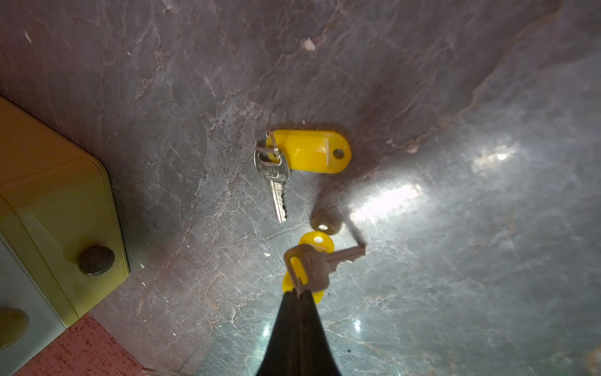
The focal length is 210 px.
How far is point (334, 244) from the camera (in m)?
0.140
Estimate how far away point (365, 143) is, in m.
0.104
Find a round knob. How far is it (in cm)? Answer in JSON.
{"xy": [97, 259], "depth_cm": 22.2}
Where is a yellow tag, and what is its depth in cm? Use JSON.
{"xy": [315, 150], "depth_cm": 11.3}
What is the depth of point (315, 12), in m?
0.089
